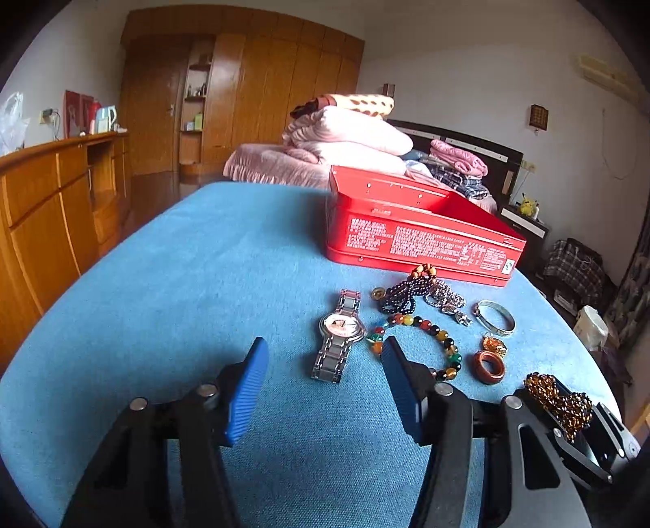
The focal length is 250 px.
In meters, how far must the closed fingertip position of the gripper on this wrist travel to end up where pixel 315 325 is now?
0.04

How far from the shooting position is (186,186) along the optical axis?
2.38 m

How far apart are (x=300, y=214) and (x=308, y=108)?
1.08 metres

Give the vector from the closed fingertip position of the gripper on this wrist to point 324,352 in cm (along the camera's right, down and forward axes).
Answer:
(0.0, 0.7, 0.4)

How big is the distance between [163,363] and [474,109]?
3115 mm

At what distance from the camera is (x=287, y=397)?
0.12 meters

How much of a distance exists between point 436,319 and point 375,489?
5.70 inches

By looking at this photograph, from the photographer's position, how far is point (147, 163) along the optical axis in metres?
2.66

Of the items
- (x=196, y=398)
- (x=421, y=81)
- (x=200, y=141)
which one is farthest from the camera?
(x=200, y=141)

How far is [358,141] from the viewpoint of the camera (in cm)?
114.5

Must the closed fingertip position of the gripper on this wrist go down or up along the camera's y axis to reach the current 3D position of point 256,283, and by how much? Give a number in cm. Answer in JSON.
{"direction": "up", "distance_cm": 3.0}

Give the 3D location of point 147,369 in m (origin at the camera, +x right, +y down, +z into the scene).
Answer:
(-0.103, 0.053, 0.110)

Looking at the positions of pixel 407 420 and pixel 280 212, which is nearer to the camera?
pixel 407 420

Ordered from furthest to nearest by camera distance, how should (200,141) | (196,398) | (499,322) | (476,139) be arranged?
1. (200,141)
2. (476,139)
3. (499,322)
4. (196,398)

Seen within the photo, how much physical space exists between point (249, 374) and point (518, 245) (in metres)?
0.31

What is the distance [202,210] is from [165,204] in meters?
1.99

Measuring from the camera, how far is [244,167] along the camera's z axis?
176.8 centimetres

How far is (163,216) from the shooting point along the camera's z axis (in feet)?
0.95

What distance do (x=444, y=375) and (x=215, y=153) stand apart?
3.49m

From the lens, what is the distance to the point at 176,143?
2722mm

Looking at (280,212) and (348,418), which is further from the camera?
(280,212)

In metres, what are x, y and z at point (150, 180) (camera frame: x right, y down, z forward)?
(-2.280, -1.256, 2.495)

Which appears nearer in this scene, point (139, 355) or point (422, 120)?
point (139, 355)

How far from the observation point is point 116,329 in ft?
0.41

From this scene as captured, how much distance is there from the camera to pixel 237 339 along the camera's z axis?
0.15m

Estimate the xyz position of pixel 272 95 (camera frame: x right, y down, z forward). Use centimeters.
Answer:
(-71.8, -247.8, 269.5)

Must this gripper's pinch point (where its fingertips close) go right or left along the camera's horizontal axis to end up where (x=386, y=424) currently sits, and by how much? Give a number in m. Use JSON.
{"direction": "right", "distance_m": 0.032}
